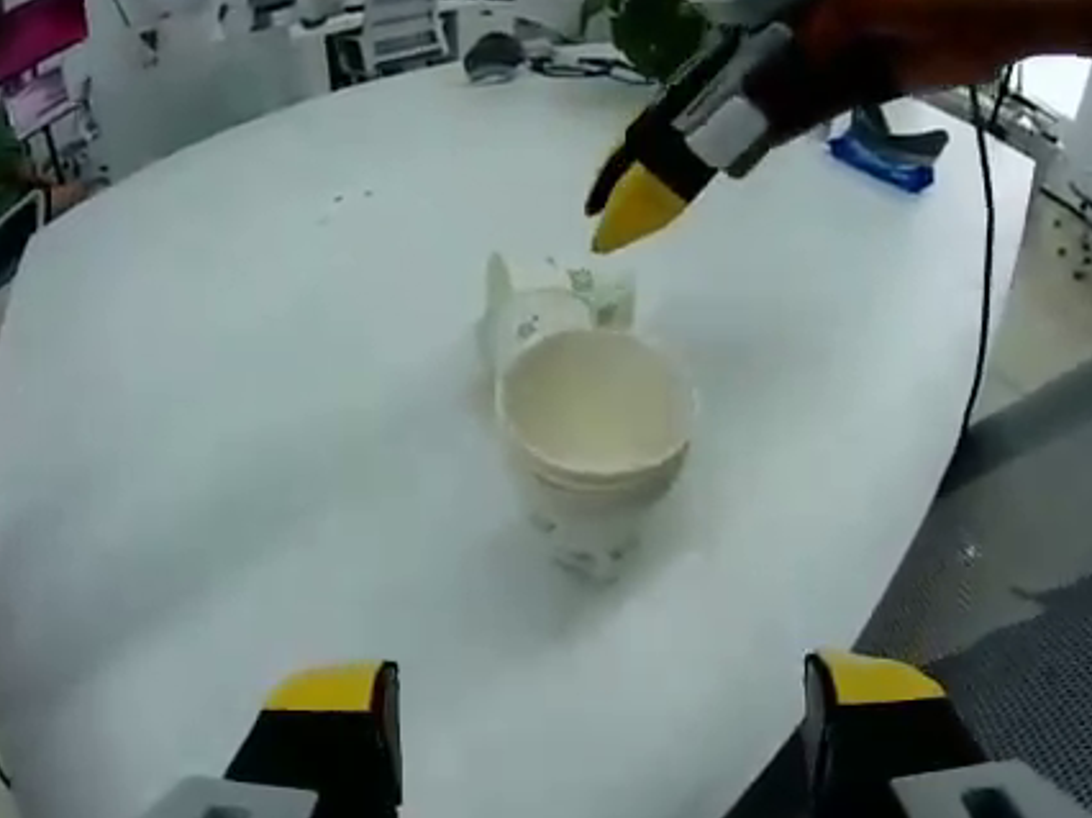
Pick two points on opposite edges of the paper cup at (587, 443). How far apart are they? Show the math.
Actual span ≈ 7.1 cm
Opposite edges: (501, 391), (667, 492)
Span in the image = sqrt((667 - 501)^2 + (492 - 391)^2) = 194 px
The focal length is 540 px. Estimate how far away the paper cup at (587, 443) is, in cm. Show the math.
Distance from the camera = focal length * actual span / span in the image = 540 * 7.1 / 194 = 19.8 cm
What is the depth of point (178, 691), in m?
0.186
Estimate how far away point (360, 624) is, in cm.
23.0
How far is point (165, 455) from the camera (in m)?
0.281
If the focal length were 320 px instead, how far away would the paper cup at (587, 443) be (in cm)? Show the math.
Distance from the camera = focal length * actual span / span in the image = 320 * 7.1 / 194 = 11.7 cm
